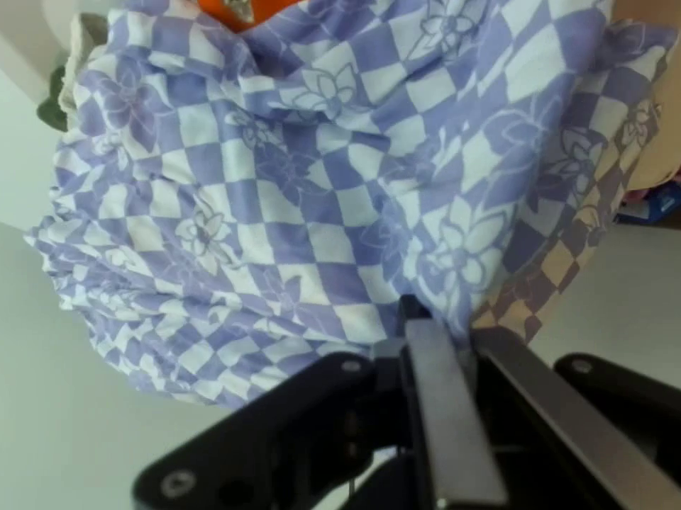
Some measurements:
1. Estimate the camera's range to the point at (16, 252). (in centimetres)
The point at (16, 252) sits about 116.0 centimetres away.
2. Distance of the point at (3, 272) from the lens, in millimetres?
1132 millimetres or so.
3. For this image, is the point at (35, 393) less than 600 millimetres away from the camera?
no
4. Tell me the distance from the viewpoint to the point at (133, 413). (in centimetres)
It's about 99.9 centimetres away.
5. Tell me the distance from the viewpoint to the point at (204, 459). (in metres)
About 0.087 metres.
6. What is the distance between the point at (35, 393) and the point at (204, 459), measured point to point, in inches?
Approximately 43.3 inches.
